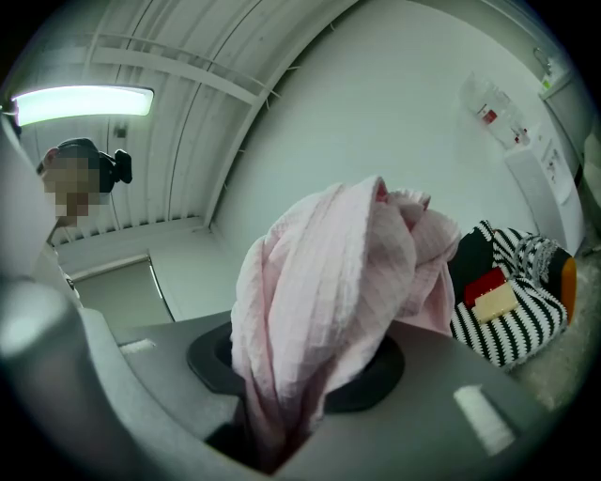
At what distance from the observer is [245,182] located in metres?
1.677

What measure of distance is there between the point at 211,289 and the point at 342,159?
7.198ft

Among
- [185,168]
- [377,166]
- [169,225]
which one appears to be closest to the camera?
[377,166]

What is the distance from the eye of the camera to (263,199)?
5.160 feet

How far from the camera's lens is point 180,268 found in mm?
1618

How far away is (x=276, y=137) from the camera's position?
129.7cm

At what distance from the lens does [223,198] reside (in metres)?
2.037

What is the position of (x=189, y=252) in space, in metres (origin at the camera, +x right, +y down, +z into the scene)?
(-1.671, 0.205, 1.824)

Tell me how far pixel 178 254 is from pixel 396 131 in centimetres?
281.5

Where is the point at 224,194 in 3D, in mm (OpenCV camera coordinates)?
(-1155, -675, 1990)

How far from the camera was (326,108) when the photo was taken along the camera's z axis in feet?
3.178

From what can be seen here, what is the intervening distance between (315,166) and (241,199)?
3.639 ft

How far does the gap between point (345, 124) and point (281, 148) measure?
0.664 metres

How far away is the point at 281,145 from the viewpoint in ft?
4.229

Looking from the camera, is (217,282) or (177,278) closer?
(177,278)

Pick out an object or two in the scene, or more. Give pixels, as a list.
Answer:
- pink cloth (319, 281)

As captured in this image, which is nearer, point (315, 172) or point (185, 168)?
point (315, 172)

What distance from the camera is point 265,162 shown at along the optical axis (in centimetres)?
144.7
